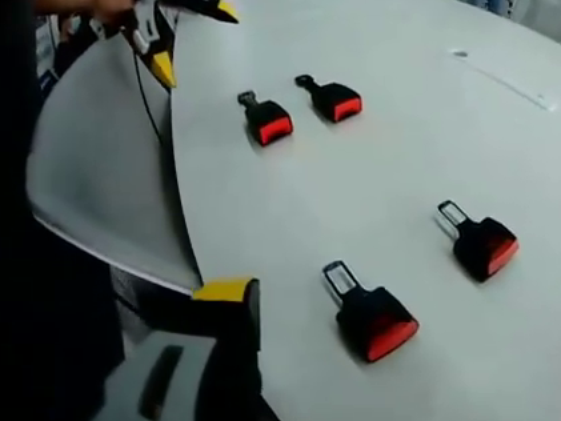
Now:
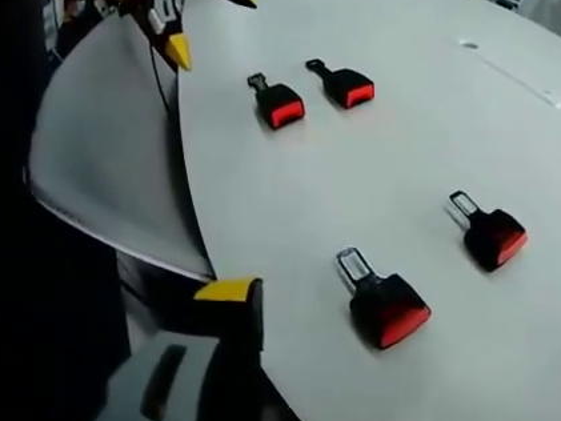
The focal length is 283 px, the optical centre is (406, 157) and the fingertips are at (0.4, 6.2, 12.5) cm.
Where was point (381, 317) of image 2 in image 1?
[368, 330]
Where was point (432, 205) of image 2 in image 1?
[421, 216]
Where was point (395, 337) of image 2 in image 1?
[382, 351]
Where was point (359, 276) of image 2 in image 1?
[345, 289]
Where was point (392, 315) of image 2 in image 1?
[379, 328]
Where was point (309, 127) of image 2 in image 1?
[298, 142]
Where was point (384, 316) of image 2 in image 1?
[371, 329]
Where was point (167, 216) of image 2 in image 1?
[160, 233]
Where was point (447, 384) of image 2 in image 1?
[441, 394]
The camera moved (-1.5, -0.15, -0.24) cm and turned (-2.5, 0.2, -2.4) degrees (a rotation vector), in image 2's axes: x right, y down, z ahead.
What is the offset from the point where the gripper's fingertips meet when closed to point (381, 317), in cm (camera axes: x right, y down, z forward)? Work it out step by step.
Same point in image 1: (368, 330)
Lens distortion: too large to triangulate
Depth by eye ≈ 17.8 cm
Right of the camera ≈ -1.8 cm
Down from the camera ≈ 11.4 cm
From the fingertips = (right, down, depth) - fingertips = (-1.8, 11.4, 17.8) - (0.4, 6.2, 12.5) = (-2.2, 5.2, 5.3) cm
Would the fingertips close on that exact spot? no
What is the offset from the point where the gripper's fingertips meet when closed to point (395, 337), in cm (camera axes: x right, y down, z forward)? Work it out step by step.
Same point in image 1: (382, 351)
Lens distortion: too large to triangulate
Depth by eye ≈ 17.7 cm
Right of the camera ≈ -0.9 cm
Down from the camera ≈ 13.2 cm
From the fingertips = (right, down, depth) - fingertips = (-0.9, 13.2, 17.7) - (0.4, 6.2, 12.5) = (-1.3, 7.0, 5.2) cm
Would the fingertips close on that exact spot? no
